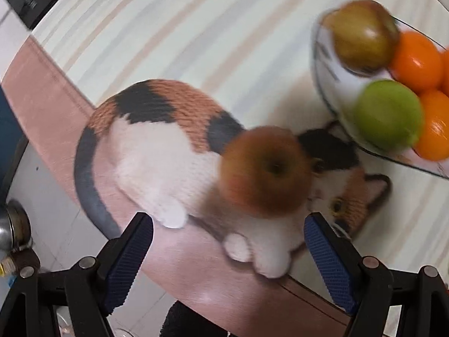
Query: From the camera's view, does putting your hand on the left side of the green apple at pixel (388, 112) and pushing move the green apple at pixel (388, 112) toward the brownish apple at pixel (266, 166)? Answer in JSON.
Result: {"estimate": "no"}
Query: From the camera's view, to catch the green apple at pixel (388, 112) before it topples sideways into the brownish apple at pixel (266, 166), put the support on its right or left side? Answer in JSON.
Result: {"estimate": "left"}
